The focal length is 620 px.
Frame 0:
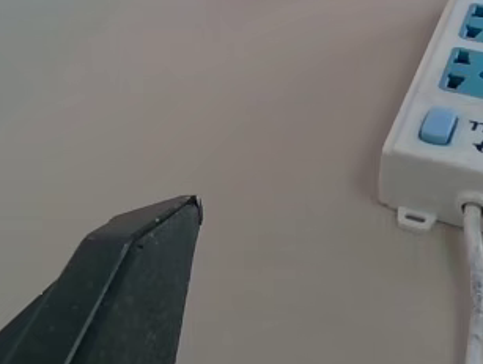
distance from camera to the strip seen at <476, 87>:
25.1 cm
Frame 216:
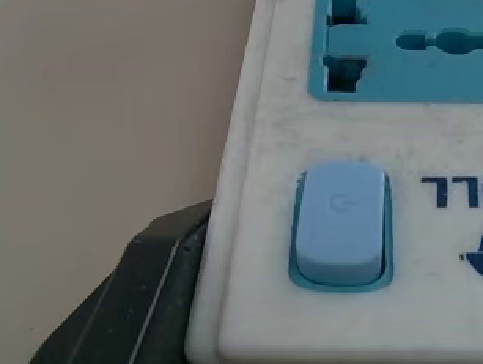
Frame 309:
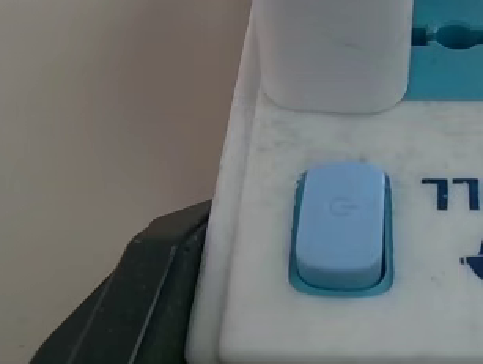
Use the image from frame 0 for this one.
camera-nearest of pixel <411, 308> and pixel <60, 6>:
pixel <411, 308>
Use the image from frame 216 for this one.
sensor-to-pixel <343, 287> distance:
7.6 cm
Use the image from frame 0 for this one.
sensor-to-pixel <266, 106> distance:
31.2 cm
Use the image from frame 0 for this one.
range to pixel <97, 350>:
6.8 cm
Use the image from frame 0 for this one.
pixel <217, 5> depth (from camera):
37.8 cm
